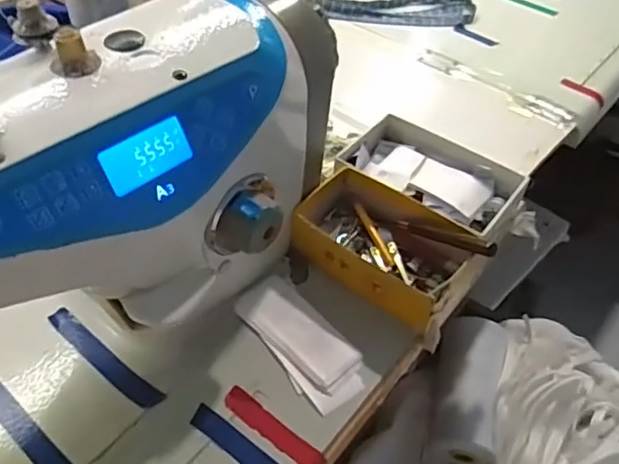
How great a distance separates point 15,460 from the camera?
39.0 centimetres

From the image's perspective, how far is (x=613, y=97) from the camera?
30.62 inches

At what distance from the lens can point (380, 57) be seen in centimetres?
79.7

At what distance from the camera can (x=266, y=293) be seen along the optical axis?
1.590 feet

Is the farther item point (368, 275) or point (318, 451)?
point (368, 275)

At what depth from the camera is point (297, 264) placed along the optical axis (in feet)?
1.68

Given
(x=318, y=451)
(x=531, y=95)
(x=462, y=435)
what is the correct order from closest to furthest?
(x=318, y=451) → (x=462, y=435) → (x=531, y=95)

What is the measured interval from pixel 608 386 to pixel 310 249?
43.3 cm

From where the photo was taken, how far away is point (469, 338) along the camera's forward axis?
0.69m

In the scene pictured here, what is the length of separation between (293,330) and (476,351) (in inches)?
12.08

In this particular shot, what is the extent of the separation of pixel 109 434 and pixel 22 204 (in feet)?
0.65

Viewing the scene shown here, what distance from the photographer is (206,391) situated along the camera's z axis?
1.402 feet

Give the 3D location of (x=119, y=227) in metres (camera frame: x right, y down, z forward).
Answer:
(-0.107, -0.002, 0.317)

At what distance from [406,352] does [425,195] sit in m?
0.16

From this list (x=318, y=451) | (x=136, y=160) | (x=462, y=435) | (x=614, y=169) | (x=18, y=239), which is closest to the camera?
(x=18, y=239)

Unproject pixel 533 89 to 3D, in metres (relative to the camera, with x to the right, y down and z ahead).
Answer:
(0.300, -0.190, 0.754)

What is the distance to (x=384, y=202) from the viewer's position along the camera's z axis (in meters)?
0.52

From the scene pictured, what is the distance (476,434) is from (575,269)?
45.85 inches

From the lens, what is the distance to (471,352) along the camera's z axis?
2.193 ft

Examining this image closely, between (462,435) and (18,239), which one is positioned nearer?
(18,239)

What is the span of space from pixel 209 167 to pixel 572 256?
1.52 metres

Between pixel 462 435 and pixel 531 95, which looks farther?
pixel 531 95

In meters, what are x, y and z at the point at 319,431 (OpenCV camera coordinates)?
(0.007, 0.144, 0.407)
